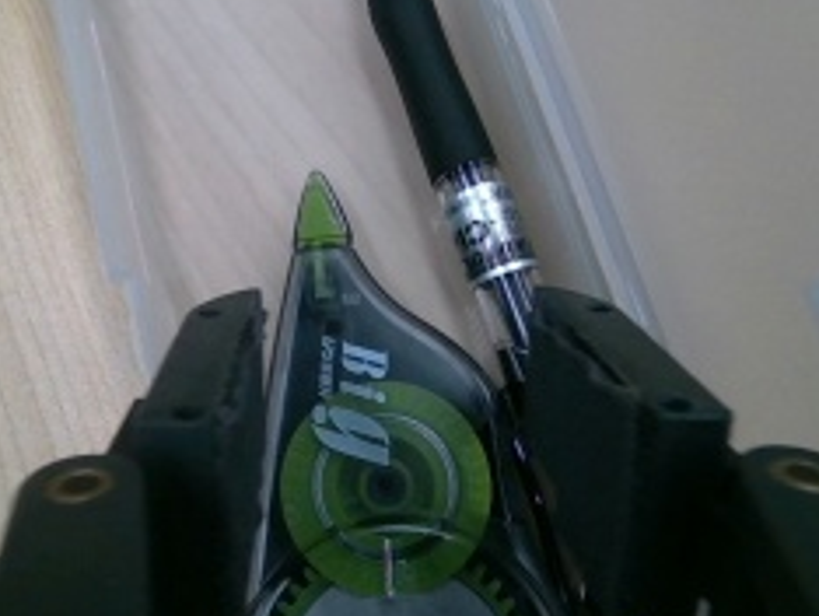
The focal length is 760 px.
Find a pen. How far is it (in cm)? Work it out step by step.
Location: (477, 197)
Endpoints: (425, 157), (484, 135)
Span in pixels = √((484 − 425)² + (157 − 135)²) = 63 px
Physical span ≈ 1.1 cm
Depth = focal length × physical span ÷ span in pixels = 760 × 1.1 ÷ 63 = 13.3 cm
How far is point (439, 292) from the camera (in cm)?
13.4
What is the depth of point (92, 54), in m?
0.148
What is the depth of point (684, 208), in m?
0.136
